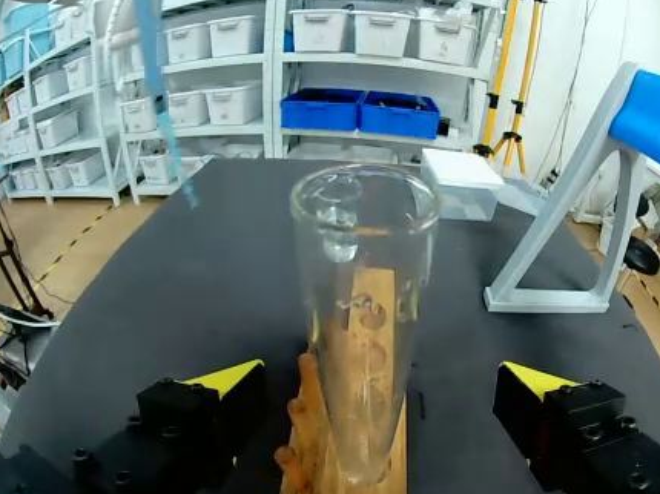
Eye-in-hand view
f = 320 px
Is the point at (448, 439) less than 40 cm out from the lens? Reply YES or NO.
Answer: YES.
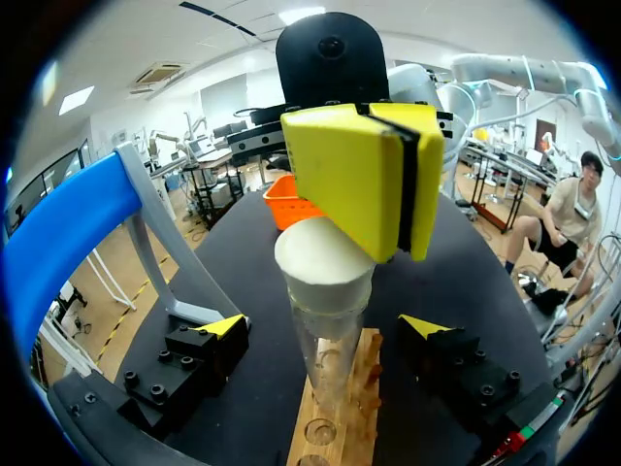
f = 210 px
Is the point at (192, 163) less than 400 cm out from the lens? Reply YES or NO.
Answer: YES.
